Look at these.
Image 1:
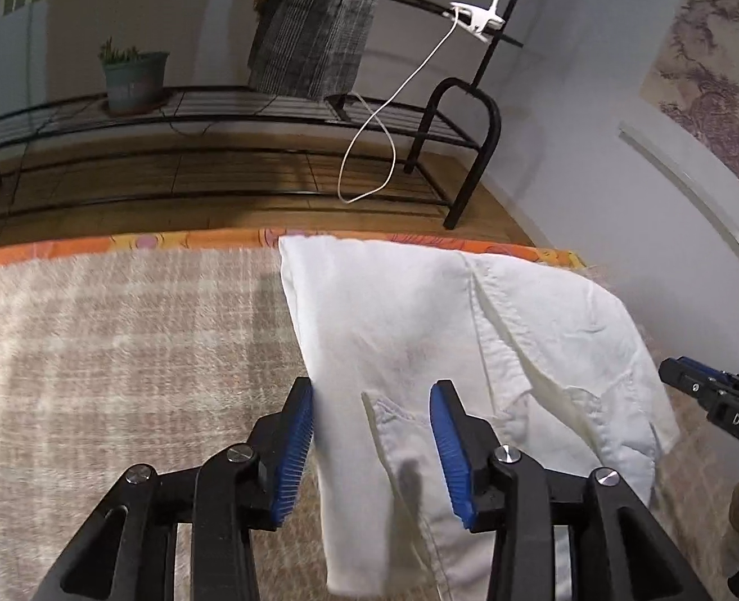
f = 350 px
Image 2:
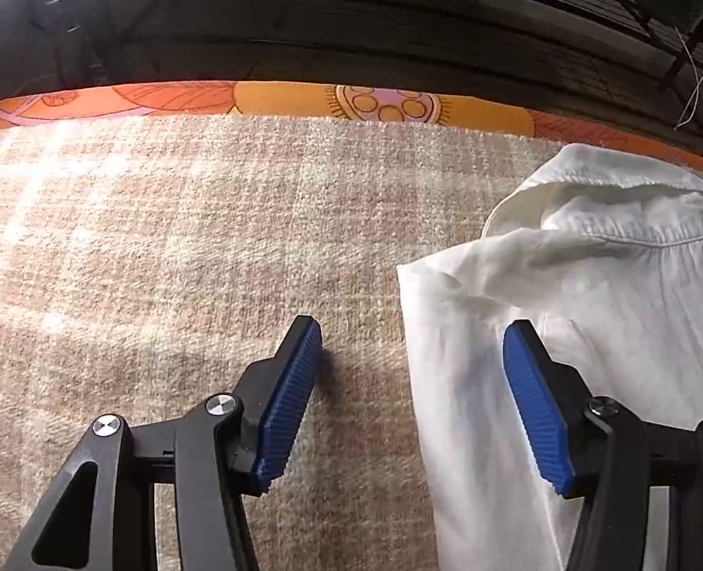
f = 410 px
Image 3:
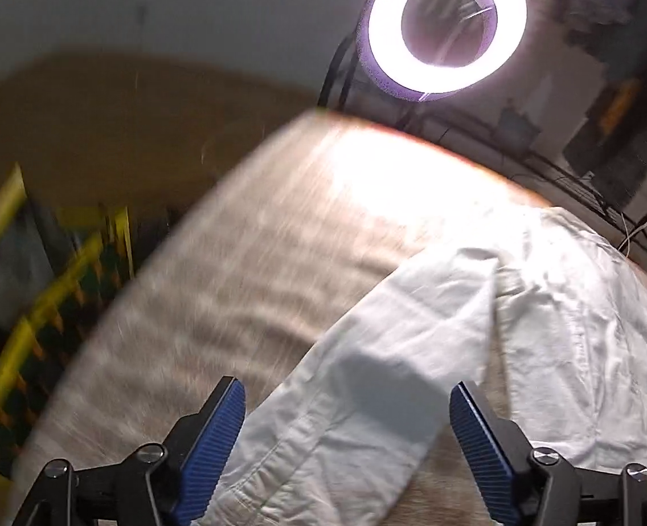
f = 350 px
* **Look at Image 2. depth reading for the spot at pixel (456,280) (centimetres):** 13.2
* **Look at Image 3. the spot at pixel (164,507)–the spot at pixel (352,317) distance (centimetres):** 21.0
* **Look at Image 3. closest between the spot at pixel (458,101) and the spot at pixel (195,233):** spot at pixel (195,233)
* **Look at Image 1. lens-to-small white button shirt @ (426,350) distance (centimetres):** 16.9
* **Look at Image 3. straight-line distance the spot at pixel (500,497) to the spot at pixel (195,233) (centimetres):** 29.7
